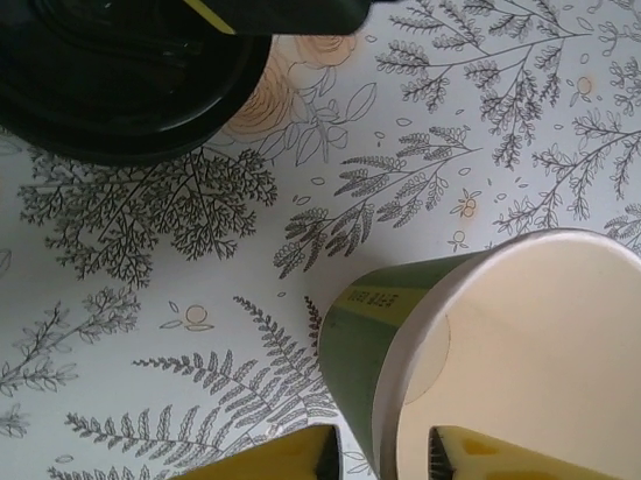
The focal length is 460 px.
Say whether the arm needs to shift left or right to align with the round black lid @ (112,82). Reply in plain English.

Horizontally, the round black lid @ (112,82) is offset from the gripper to the left.

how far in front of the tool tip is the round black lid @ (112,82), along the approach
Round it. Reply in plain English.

The remaining forward travel before the fingers are even with the round black lid @ (112,82) is 3 in.

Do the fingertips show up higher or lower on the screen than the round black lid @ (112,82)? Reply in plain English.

In the picture, the fingertips appear lower than the round black lid @ (112,82).

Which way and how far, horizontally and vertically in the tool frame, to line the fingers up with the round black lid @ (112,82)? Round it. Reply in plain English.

Aligning the claw with the round black lid @ (112,82) in the gripper's frame takes 3 in to the left and 3 in up.

